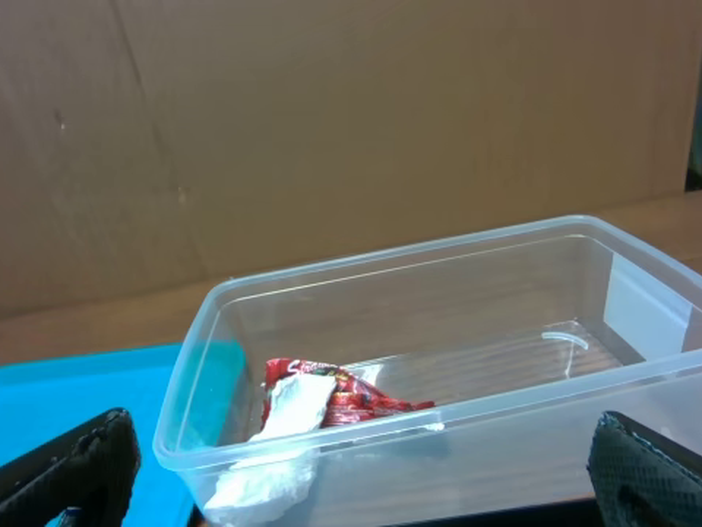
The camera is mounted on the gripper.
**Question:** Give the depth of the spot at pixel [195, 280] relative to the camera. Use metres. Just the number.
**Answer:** 0.640

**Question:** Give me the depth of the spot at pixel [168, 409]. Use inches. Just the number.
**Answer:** 10.3

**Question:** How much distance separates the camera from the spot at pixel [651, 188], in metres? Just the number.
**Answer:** 0.645

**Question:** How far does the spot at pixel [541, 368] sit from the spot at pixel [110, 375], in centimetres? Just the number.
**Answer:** 40.0

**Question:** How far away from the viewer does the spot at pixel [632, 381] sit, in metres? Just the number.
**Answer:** 0.225

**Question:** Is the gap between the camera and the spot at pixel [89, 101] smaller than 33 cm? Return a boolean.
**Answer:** false

